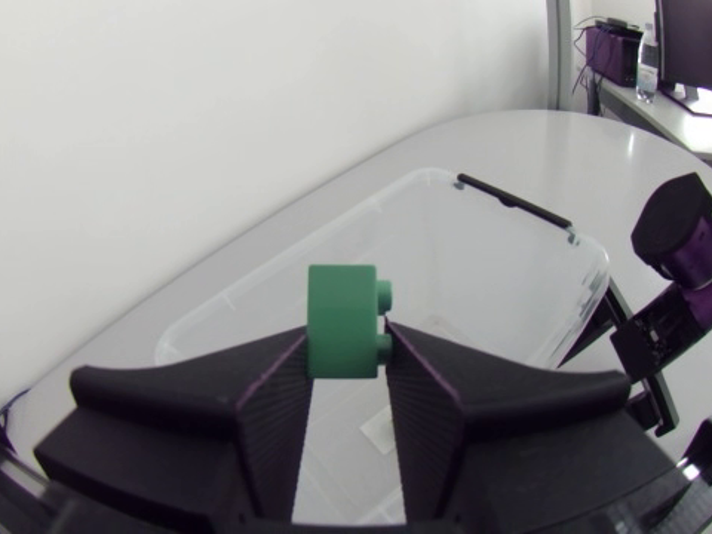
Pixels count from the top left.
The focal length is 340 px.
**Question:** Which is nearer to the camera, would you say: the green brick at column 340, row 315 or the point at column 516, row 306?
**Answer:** The green brick at column 340, row 315.

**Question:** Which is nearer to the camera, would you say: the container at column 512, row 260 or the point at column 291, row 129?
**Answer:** The container at column 512, row 260.

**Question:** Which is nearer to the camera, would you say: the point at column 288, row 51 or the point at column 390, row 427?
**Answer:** The point at column 390, row 427.

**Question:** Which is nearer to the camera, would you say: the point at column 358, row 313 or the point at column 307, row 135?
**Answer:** The point at column 358, row 313.

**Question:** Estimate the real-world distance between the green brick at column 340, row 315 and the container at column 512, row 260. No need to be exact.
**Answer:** 21 cm.

